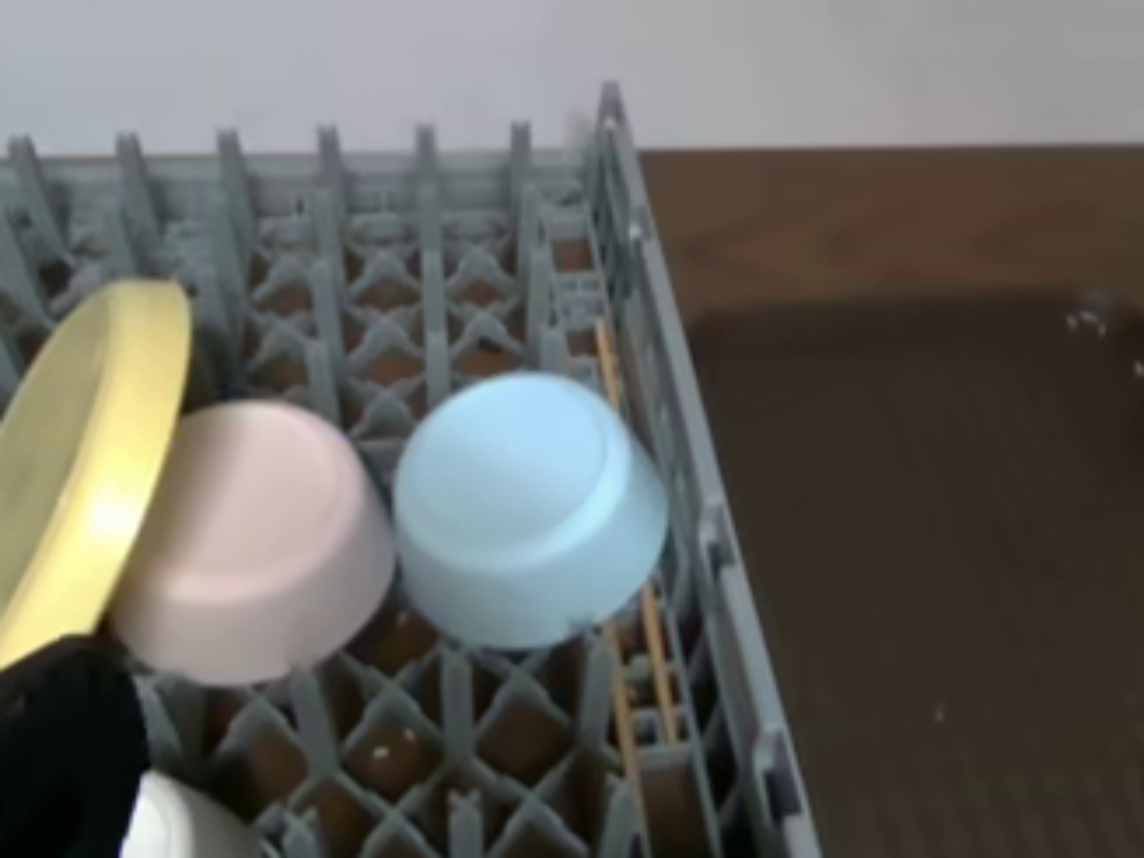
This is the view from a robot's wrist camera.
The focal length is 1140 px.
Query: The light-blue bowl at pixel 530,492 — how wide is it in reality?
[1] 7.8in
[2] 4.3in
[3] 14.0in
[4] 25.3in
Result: 2
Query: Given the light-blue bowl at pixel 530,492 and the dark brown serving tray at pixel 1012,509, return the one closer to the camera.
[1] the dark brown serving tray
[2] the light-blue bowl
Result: 2
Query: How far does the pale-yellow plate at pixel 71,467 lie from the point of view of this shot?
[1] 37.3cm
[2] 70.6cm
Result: 1
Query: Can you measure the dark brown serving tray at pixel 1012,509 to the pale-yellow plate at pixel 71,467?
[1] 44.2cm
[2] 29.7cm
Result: 1
